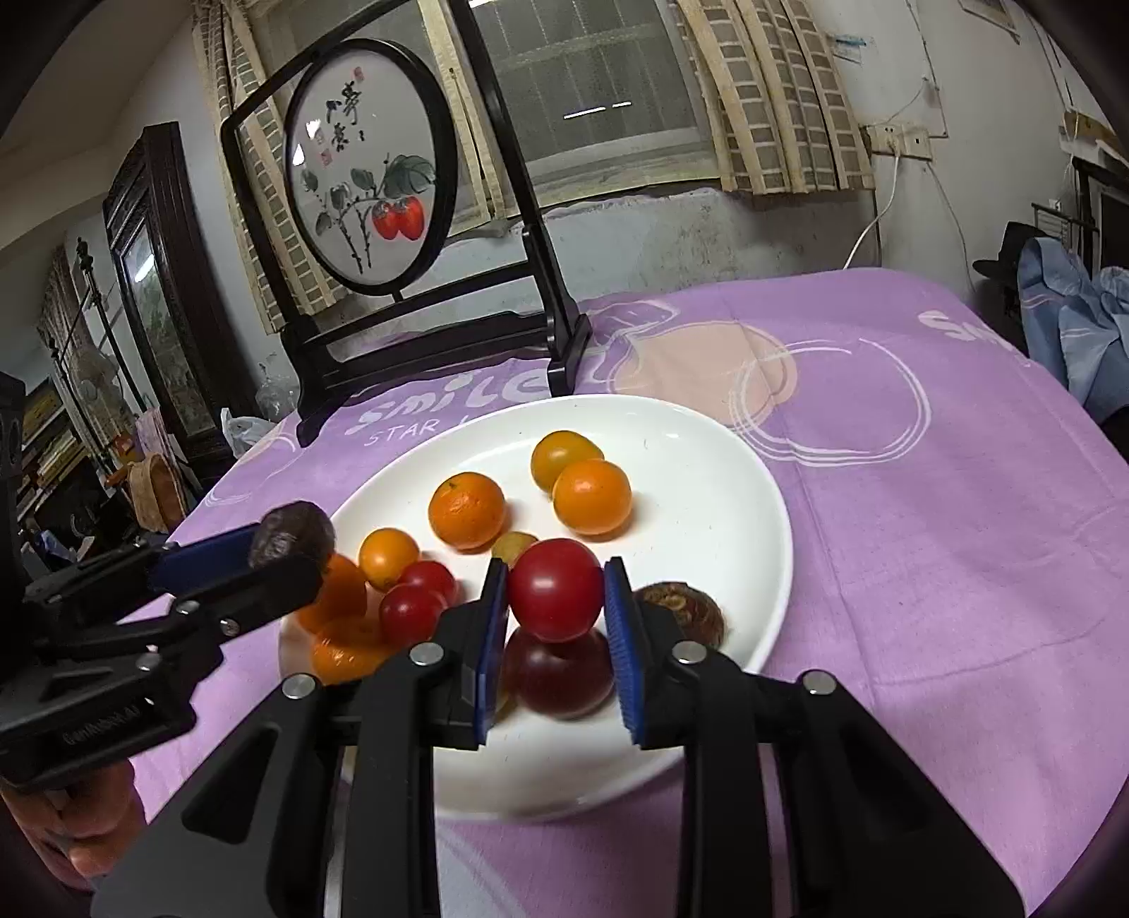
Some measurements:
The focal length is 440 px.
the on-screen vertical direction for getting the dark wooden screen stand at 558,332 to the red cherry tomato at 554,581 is down
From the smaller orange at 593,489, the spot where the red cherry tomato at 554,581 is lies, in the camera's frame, 1.7 cm left, 1.9 cm down and 8.9 cm back.
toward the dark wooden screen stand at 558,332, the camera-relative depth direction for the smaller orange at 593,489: farther
